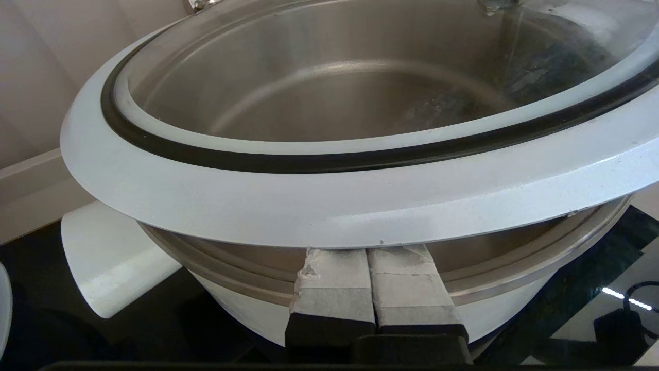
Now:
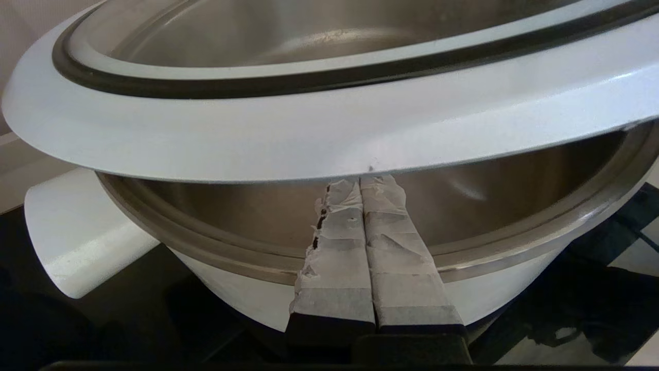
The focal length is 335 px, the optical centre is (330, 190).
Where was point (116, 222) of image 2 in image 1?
[143, 247]
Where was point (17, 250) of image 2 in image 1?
[40, 269]
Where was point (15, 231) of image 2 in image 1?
[37, 252]
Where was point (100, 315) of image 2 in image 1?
[119, 332]
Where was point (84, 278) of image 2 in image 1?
[114, 299]
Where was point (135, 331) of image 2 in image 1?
[153, 348]
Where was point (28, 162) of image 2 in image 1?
[48, 183]
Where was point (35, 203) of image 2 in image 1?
[70, 230]
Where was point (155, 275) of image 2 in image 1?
[171, 294]
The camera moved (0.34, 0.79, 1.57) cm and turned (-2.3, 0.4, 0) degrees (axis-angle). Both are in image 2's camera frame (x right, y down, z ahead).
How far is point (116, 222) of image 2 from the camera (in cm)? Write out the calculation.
In image 1: (143, 247)
Lens distortion: small
With the camera's turn undone = (143, 247) rotated by (2.3, -0.4, 0) degrees = (141, 233)
Shift in x = 141 − 116 = 25 px
Pixels from centre = 141 − 330 = -189 px
Depth = (focal length × move right − pixels from centre × move ahead) ÷ shift = (335 × 0.34 − (-189) × 1.57) ÷ 25 = (113.9 − (-296.73)) ÷ 25 = 410.63 ÷ 25 = 16.4 cm
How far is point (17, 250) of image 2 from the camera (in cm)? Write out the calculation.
In image 1: (40, 269)
Lens distortion: small
With the camera's turn undone = (40, 269) rotated by (2.3, -0.4, 0) degrees = (38, 255)
Shift in x = 38 − 17 = 21 px
Pixels from centre = 38 − 330 = -292 px
Depth = (focal length × move right − pixels from centre × move ahead) ÷ shift = (335 × 0.34 − (-292) × 1.57) ÷ 21 = (113.9 − (-458.44)) ÷ 21 = 572.34 ÷ 21 = 27.3 cm
